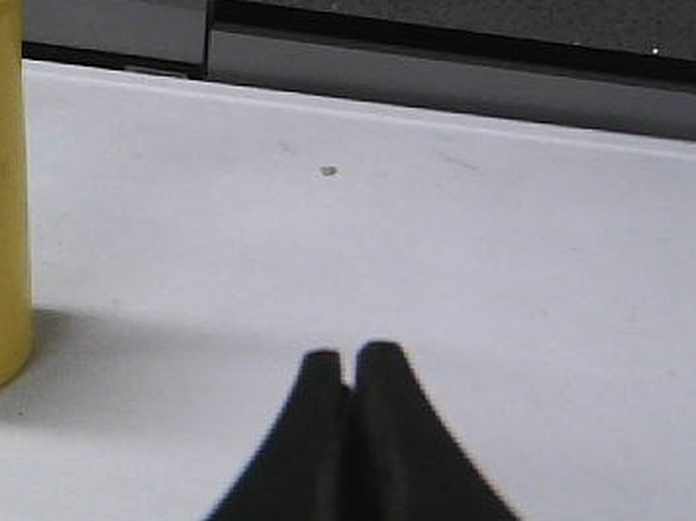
please estimate depth for pixel (285, 396) 370 millimetres
What distance is pixel (624, 504) from the camera at? 347 millimetres
At what distance from the camera does pixel (553, 4) appear? 538 millimetres
